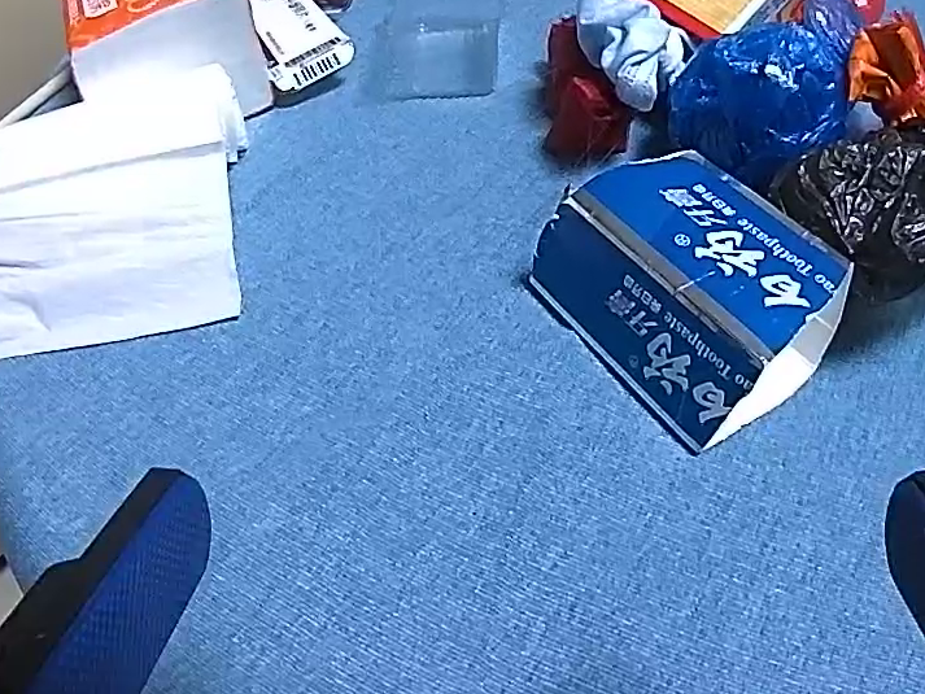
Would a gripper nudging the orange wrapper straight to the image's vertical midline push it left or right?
Left.

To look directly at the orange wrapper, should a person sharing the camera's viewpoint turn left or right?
Right.

